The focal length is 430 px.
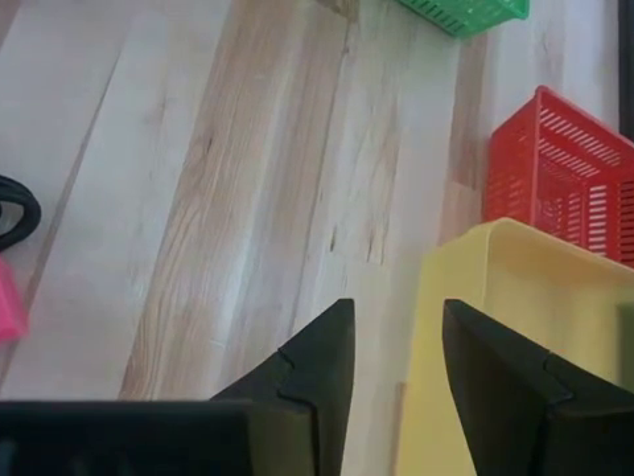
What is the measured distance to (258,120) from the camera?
25.8 cm

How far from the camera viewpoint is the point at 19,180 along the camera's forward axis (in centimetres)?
20.6

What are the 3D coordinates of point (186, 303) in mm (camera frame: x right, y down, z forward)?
(-66, 33, 226)

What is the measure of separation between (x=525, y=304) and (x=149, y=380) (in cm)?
27.0

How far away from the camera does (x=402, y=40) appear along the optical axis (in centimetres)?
31.6

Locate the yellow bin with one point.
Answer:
(530, 332)

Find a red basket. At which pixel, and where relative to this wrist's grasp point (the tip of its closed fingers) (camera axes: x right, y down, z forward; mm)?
(569, 173), offset (206, -77, 256)

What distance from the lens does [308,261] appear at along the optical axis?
25.7 cm

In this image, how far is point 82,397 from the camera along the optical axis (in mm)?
202

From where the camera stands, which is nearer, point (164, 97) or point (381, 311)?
point (164, 97)

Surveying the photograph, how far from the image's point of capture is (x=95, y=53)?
0.228 metres

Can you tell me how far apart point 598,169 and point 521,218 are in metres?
0.149

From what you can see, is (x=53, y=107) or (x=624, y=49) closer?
(x=53, y=107)

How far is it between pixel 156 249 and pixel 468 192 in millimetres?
222

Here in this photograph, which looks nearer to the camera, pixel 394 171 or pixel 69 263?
pixel 69 263

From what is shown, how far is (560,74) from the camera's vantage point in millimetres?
395

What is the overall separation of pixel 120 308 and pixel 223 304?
48 millimetres

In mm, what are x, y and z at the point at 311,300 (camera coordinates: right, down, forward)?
(-3, 37, 254)

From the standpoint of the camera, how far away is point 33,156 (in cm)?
21.0
